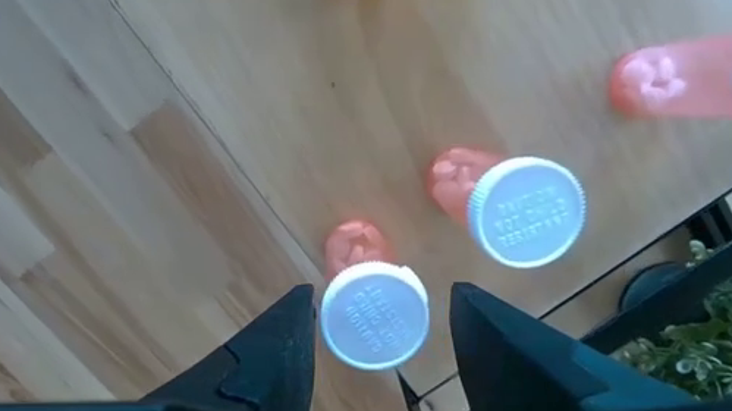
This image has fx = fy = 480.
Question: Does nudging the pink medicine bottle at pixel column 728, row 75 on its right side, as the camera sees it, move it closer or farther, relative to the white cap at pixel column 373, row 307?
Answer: Closer.

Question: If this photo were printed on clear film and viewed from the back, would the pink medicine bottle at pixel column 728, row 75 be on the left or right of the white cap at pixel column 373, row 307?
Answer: Left.

